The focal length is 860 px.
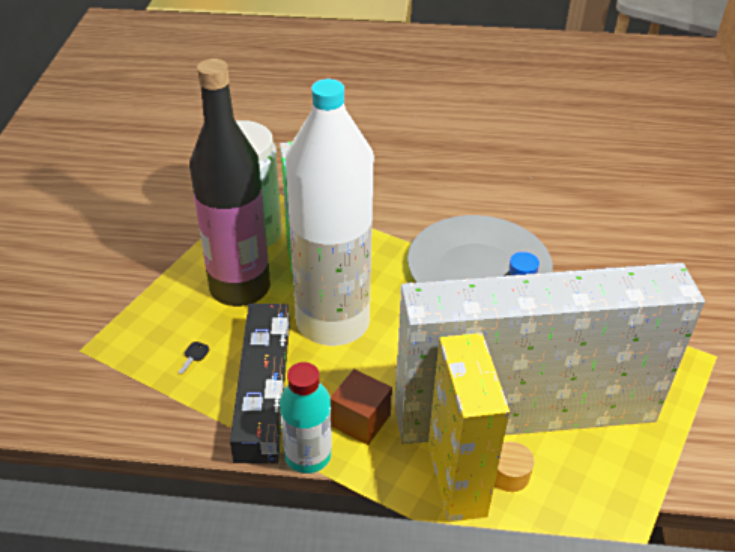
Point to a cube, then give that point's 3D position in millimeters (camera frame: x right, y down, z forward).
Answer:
(361, 406), at (-6, 132, 867)

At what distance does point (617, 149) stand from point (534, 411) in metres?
0.55

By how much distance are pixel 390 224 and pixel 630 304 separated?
1.401 ft

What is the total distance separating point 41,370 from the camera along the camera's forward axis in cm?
95.7

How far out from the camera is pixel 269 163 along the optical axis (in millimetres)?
1028

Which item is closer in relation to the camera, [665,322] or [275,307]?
[665,322]

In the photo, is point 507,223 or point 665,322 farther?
point 507,223

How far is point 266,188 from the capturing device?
104.5 centimetres

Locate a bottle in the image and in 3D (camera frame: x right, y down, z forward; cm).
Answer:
(305, 420), at (-5.8, 13.5, 80.3)

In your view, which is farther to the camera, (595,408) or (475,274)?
(475,274)

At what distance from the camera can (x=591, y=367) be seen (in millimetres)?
840

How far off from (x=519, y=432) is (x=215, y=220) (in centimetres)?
39.7

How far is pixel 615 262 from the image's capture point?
1.10 m

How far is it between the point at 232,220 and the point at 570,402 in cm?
40.6

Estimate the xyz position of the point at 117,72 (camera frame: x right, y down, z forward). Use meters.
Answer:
(-0.416, -0.338, 1.428)

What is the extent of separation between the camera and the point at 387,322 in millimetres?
1018

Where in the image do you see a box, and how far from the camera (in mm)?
(553, 343), 809 mm

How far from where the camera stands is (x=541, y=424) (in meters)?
0.90

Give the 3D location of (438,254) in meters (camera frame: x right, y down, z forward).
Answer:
(0.089, -0.027, 1.097)

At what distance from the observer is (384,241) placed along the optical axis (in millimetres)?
1124
